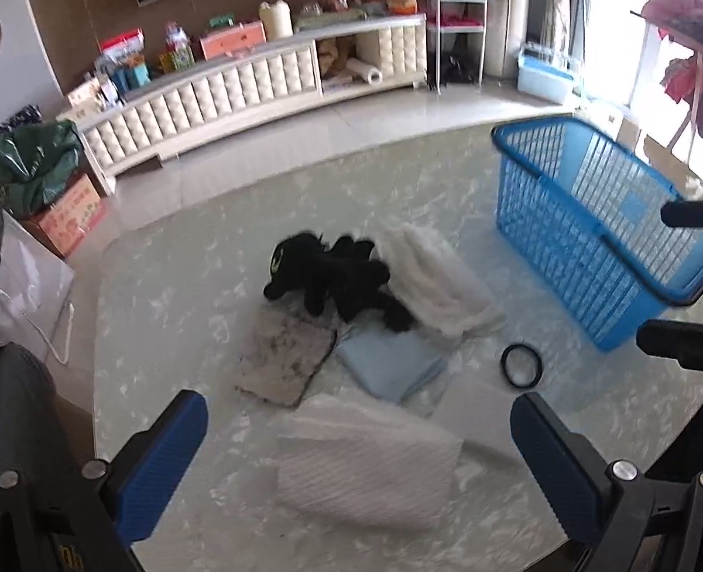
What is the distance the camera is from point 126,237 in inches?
18.99

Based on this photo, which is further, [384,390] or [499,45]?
[499,45]

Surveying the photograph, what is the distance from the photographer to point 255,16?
3.885 ft

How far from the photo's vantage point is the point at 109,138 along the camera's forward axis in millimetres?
1188

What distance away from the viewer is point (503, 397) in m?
0.277

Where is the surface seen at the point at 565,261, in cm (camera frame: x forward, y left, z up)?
(30.1, -20.5, 2.4)

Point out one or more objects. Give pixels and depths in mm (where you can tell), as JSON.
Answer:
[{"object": "black plush toy", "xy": [333, 276], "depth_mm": 340}, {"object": "black hair tie", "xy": [521, 365]}, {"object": "blue plastic basket", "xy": [596, 241], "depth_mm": 242}, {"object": "white bag", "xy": [11, 281]}, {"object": "box", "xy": [69, 217], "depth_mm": 1104}, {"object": "fluffy white cloth", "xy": [439, 276], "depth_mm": 351}]

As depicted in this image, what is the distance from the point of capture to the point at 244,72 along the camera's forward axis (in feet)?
4.204

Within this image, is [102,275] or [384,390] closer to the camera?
[384,390]

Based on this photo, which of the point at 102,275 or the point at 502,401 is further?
the point at 102,275

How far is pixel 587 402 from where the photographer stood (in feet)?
0.900

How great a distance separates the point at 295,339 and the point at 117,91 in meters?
1.448

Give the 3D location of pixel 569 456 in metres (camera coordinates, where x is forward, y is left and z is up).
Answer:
(0.067, -0.052, -0.041)

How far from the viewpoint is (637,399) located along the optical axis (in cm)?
26.4

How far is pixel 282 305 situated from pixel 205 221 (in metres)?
0.204

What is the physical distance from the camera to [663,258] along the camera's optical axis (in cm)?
29.7

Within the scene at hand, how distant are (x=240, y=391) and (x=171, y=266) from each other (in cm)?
21.4

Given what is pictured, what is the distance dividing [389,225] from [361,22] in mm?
1394
